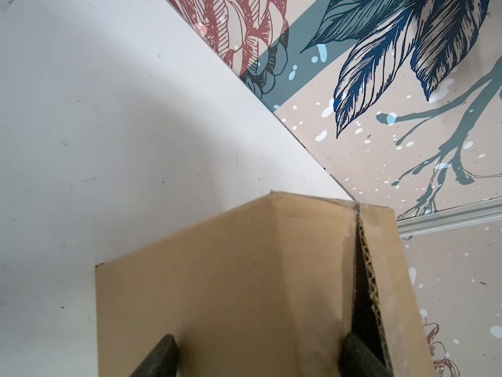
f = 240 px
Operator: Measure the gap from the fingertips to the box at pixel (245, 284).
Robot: 3.7 cm.
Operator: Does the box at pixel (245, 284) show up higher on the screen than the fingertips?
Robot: Yes.
